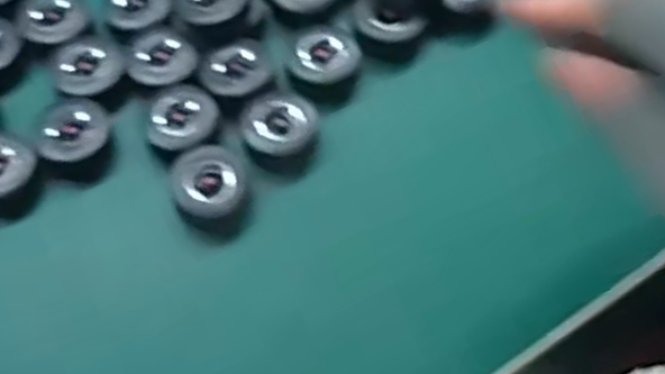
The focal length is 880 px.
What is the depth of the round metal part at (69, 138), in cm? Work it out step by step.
Endpoints: (75, 98), (74, 177)
Physical span ≈ 3.9 cm
Apparent span = sqrt((75 - 74)^2 + (177 - 98)^2) = 79 px
Depth = focal length * physical span / apparent span = 880 * 3.9 / 79 = 43.4 cm
